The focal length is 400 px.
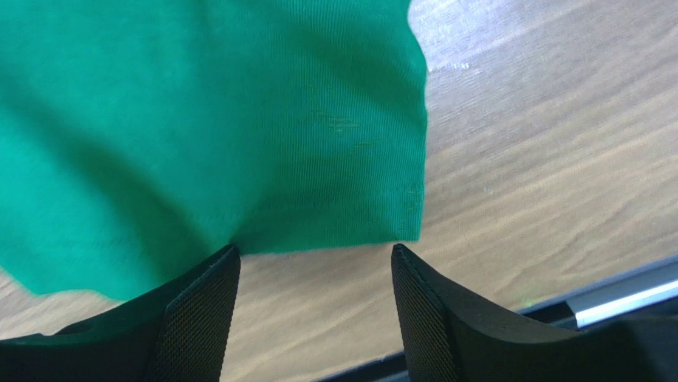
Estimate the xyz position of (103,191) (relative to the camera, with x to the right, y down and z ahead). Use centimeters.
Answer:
(-8.0, 0.0, 13.2)

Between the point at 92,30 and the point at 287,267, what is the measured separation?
10.3 centimetres

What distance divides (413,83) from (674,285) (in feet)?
0.547

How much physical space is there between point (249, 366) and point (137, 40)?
153 millimetres

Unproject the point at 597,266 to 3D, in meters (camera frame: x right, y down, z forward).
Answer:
(0.116, 0.034, 0.179)

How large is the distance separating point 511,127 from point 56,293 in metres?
0.185

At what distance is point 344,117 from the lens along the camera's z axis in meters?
0.129

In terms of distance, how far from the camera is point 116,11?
0.106 meters

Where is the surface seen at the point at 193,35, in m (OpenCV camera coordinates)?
(-0.041, -0.044, 0.111)

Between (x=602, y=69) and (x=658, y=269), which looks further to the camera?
(x=658, y=269)

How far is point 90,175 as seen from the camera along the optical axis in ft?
0.423

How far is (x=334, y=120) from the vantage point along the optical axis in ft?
0.423

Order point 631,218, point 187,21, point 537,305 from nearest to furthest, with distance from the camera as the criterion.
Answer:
point 187,21, point 631,218, point 537,305

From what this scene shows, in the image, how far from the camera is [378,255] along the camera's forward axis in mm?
162

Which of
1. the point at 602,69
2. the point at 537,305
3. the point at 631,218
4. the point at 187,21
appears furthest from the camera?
the point at 537,305

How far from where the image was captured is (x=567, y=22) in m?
0.121

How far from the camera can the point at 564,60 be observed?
12.7 cm

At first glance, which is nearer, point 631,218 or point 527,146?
point 527,146

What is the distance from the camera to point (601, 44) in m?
0.125

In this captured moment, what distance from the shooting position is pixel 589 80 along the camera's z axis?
13.1 cm

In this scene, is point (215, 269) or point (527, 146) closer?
point (215, 269)

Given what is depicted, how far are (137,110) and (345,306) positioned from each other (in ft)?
0.375

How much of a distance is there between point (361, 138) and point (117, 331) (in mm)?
90
